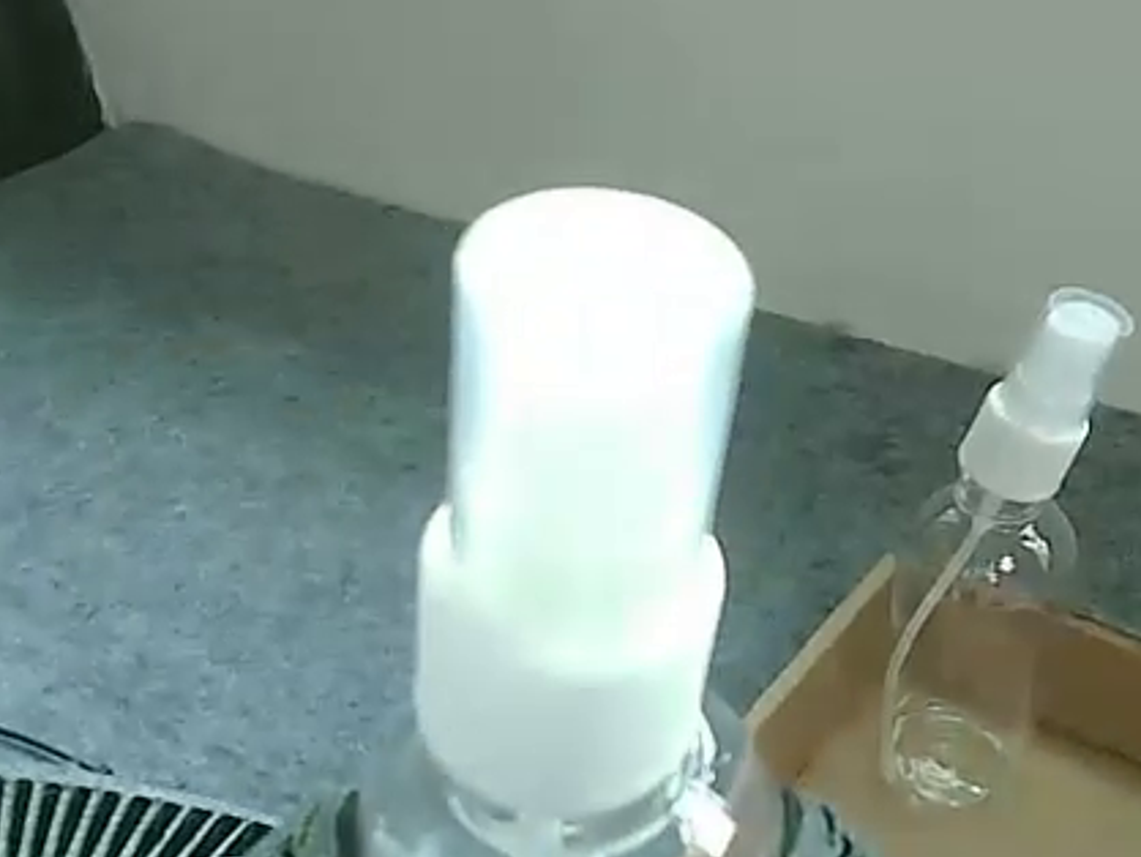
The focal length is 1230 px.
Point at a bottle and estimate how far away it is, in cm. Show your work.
Pixel: (989, 552)
Opposite edges: (915, 524), (1073, 565)
Span in the image = sqrt((1073 - 915)^2 + (565 - 524)^2) = 163 px
Actual span ≈ 3.7 cm
Distance from the camera = focal length * actual span / span in the image = 1230 * 3.7 / 163 = 27.9 cm
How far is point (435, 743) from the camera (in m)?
0.107
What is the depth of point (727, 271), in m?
0.087
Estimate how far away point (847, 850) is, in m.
0.113
